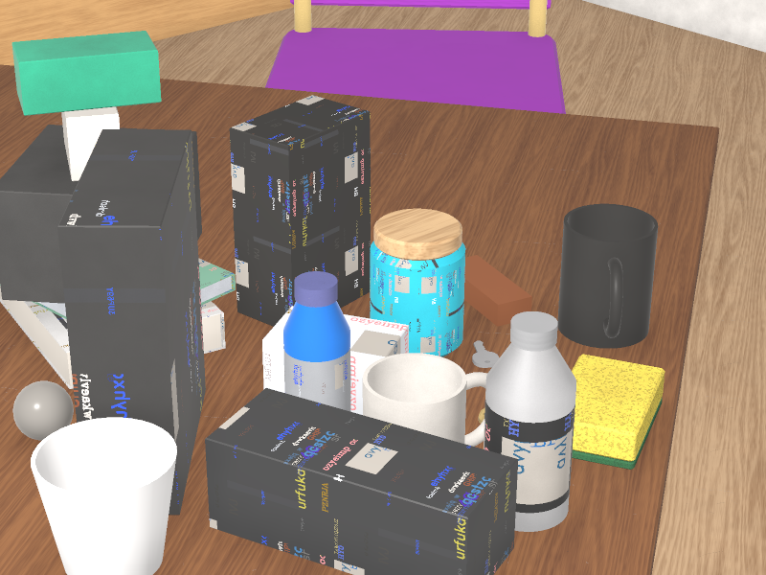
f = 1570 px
Determine the distance from the mug near x=607, y=275 to the box near x=301, y=203. Reply in plain English.
Answer: Straight-line distance, the mug near x=607, y=275 to the box near x=301, y=203: 0.25 m.
Range to the mug near x=607, y=275? Answer in a sentence.
Answer: Seen from the camera, the mug near x=607, y=275 lies at a depth of 1.23 m.
Distance of the spot at pixel x=25, y=201 relative to the jar near x=419, y=277? Answer in a sentence.
Answer: A straight line from the jar near x=419, y=277 to the spot at pixel x=25, y=201 would be 0.31 m long.
